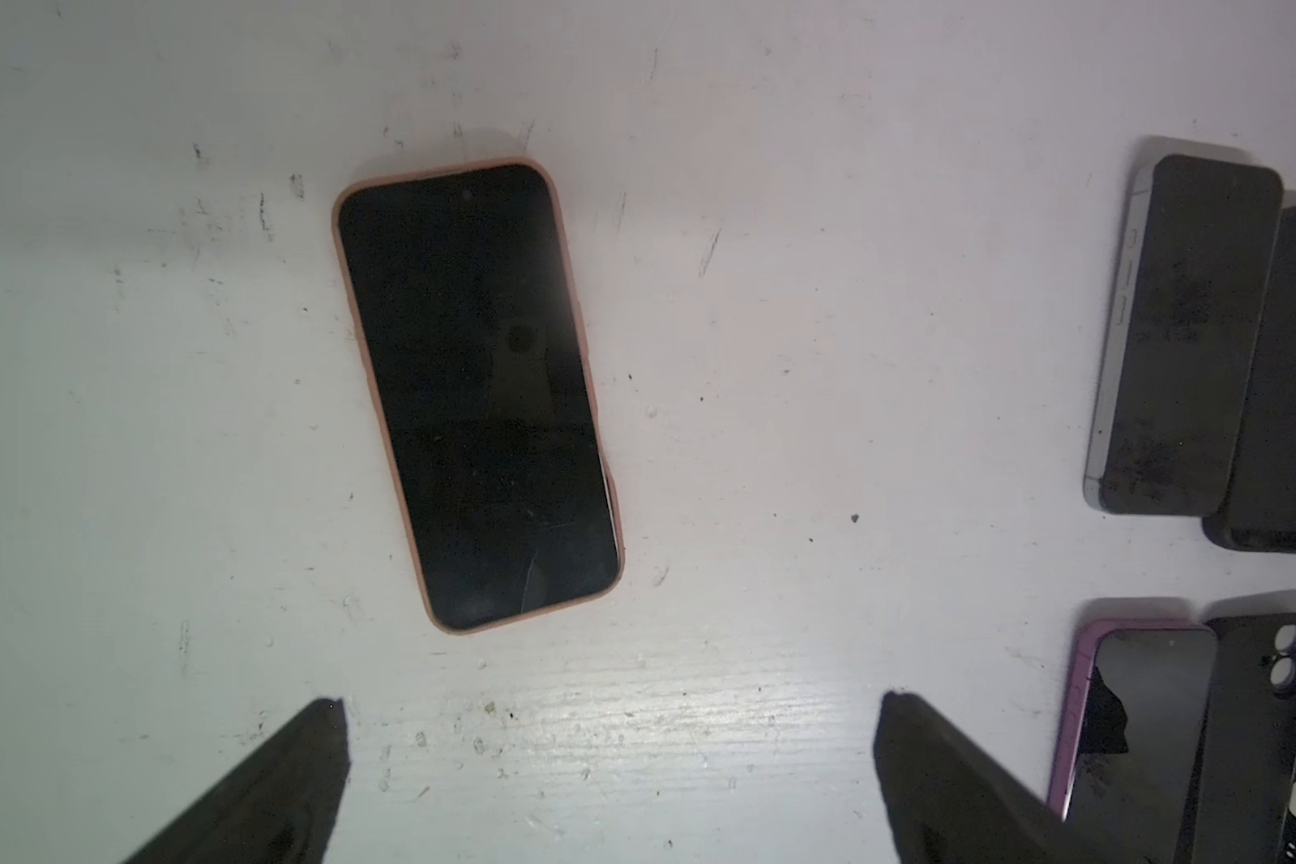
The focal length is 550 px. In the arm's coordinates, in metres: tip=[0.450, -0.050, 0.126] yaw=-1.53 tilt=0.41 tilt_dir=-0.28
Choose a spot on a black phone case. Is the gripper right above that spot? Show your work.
Black phone case: at (1262, 519)
Spot straight below the gripper: (569, 541)
Error right in the image ≈ 0.336 m
Error up in the image ≈ -0.009 m (measured in the arm's xy plane; from this camera angle, the point appears above the landing spot)
Image right, in the arm's axes = (cos(yaw), sin(yaw)) = (cos(-1.53), sin(-1.53)) = (0.041, -0.999)
Image up, in the arm's axes = (-sin(yaw), cos(yaw)) = (0.999, 0.041)
Move = error right × image right + error up × image up = 0.336 × (0.041, -0.999) + (-0.009) × (0.999, 0.041) = (0.005, -0.336) m
Goal = tip + move = (0.450, -0.050) + (0.005, -0.336) = (0.455, -0.386) m
Length of the move = √(0.005² + (-0.336)²) = 0.336 m
Lined up (within 0.02 m)? 0.336 ≥ 0.02, so no
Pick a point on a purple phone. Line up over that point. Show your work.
Purple phone: at (1143, 664)
Spot straight below the gripper: (569, 541)
Error right in the image ≈ 0.266 m
Error up in the image ≈ -0.069 m
Image right, in the arm's axes = (cos(yaw), sin(yaw)) = (cos(-1.53), sin(-1.53)) = (0.041, -0.999)
Image up, in the arm's axes = (-sin(yaw), cos(yaw)) = (0.999, 0.041)
Move = error right × image right + error up × image up = 0.266 × (0.041, -0.999) + (-0.069) × (0.999, 0.041) = (-0.058, -0.269) m
Goal = tip + move = (0.450, -0.050) + (-0.058, -0.269) = (0.392, -0.319) m
Length of the move = √((-0.058)² + (-0.269)²) = 0.275 m
Already lined up (within 0.02 m)? 0.275 ≥ 0.02, so no
